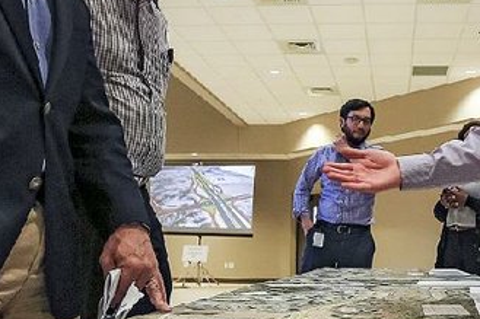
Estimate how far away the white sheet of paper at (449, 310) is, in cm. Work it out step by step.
Edges: (422, 311), (469, 311)
Real size ≈ 6.7 cm
Size in the image = 469 − 422 = 47 px
Focal length ≈ 730 px
Depth = focal length × real size ÷ size in the image = 730 × 6.7 ÷ 47 = 104.1 cm
